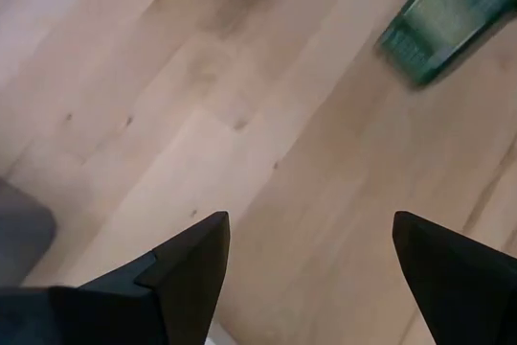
Input: If the end effector wanted to touch the green-lidded jar, how should it shift along each of its own axes?
Output: The move is 5.1 inches to the right, 3.4 inches up and 8.2 inches forward.
